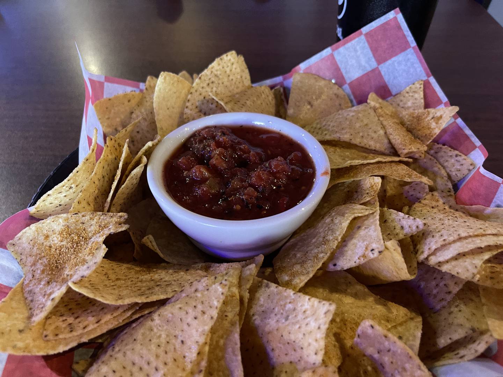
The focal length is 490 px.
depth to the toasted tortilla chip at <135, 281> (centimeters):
22
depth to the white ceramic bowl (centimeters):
22
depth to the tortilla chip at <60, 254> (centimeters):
21
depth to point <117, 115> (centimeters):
29
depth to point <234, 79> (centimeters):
31
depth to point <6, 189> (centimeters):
30
